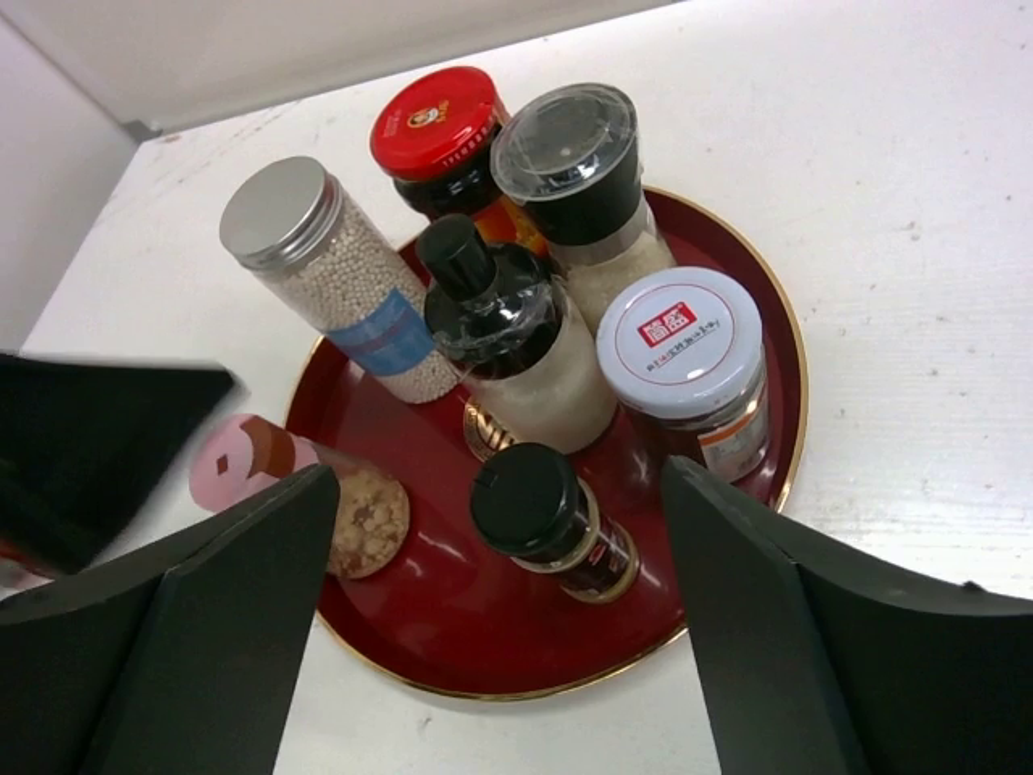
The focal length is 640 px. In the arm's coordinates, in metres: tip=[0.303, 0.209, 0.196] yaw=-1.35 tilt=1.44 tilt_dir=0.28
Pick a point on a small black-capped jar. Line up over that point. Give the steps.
Small black-capped jar: pixel (536, 512)
Spot straight below the gripper: (655, 621)
Gap right in the picture ≈ -0.016 m
Gap up in the picture ≈ 0.017 m
Picture right, in the arm's axes = (cos(yaw), sin(yaw)) = (cos(-1.35), sin(-1.35)) = (0.219, -0.976)
Picture up, in the arm's axes = (-sin(yaw), cos(yaw)) = (0.976, 0.219)
Move = gap right × picture right + gap up × picture up = -0.016 × (0.219, -0.976) + 0.017 × (0.976, 0.219) = (0.013, 0.019) m
New position = tip + move = (0.303, 0.209) + (0.013, 0.019) = (0.316, 0.228) m
Distance to move = √(0.013² + 0.019²) = 0.023 m
Lined up before moving (within 0.02 m)? 0.023 ≥ 0.02, so no
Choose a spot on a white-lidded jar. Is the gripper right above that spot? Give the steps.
White-lidded jar: pixel (680, 339)
Spot straight below the gripper: (655, 621)
Gap right in the picture ≈ 0.039 m
Gap up in the picture ≈ 0.078 m
Picture right, in the arm's axes = (cos(yaw), sin(yaw)) = (cos(-1.35), sin(-1.35)) = (0.219, -0.976)
Picture up, in the arm's axes = (-sin(yaw), cos(yaw)) = (0.976, 0.219)
Move = gap right × picture right + gap up × picture up = 0.039 × (0.219, -0.976) + 0.078 × (0.976, 0.219) = (0.085, -0.021) m
New position = tip + move = (0.303, 0.209) + (0.085, -0.021) = (0.388, 0.188) m
Distance to move = √(0.085² + (-0.021)²) = 0.088 m
Lined up (within 0.02 m)? 0.088 ≥ 0.02, so no
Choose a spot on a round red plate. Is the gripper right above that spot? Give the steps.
Round red plate: pixel (457, 622)
Spot straight below the gripper: (655, 621)
Gap right in the picture ≈ -0.101 m
Gap up in the picture ≈ 0.008 m
Picture right, in the arm's axes = (cos(yaw), sin(yaw)) = (cos(-1.35), sin(-1.35)) = (0.219, -0.976)
Picture up, in the arm's axes = (-sin(yaw), cos(yaw)) = (0.976, 0.219)
Move = gap right × picture right + gap up × picture up = -0.101 × (0.219, -0.976) + 0.008 × (0.976, 0.219) = (-0.014, 0.100) m
New position = tip + move = (0.303, 0.209) + (-0.014, 0.100) = (0.289, 0.309) m
Distance to move = √((-0.014)² + 0.100²) = 0.101 m
Lined up (within 0.02 m)? 0.101 ≥ 0.02, so no
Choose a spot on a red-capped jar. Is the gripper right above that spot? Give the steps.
Red-capped jar: pixel (431, 138)
Spot straight below the gripper: (655, 621)
Gap right in the picture ≈ -0.048 m
Gap up in the picture ≈ 0.185 m
Picture right, in the arm's axes = (cos(yaw), sin(yaw)) = (cos(-1.35), sin(-1.35)) = (0.219, -0.976)
Picture up, in the arm's axes = (-sin(yaw), cos(yaw)) = (0.976, 0.219)
Move = gap right × picture right + gap up × picture up = -0.048 × (0.219, -0.976) + 0.185 × (0.976, 0.219) = (0.170, 0.087) m
New position = tip + move = (0.303, 0.209) + (0.170, 0.087) = (0.473, 0.296) m
Distance to move = √(0.170² + 0.087²) = 0.191 m
Lined up (within 0.02 m)? 0.191 ≥ 0.02, so no
